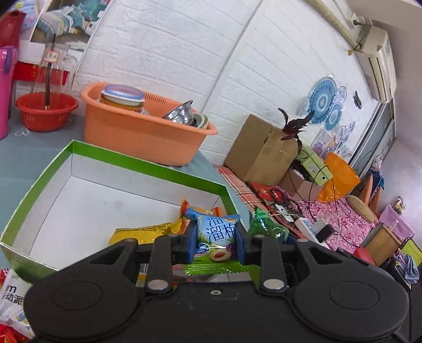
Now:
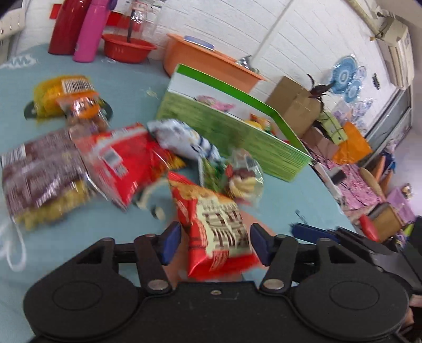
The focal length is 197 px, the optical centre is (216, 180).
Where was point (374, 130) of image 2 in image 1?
[359, 152]
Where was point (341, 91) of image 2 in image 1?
[321, 119]
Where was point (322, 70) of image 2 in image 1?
[297, 99]
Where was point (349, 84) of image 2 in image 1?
[329, 109]
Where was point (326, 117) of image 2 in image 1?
[306, 155]
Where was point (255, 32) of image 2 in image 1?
[207, 65]
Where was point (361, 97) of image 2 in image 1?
[342, 121]
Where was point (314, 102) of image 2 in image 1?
[289, 143]
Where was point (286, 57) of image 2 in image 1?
[250, 90]
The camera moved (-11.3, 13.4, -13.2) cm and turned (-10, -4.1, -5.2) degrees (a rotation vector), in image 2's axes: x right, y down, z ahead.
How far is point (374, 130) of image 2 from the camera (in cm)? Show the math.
Match in image 1: (359, 152)
Lens distortion: too large to triangulate
Estimated depth ≈ 163.4 cm
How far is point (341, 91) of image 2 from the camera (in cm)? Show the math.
Match in image 1: (321, 119)
Lens distortion: too large to triangulate
Estimated depth ≈ 104.5 cm
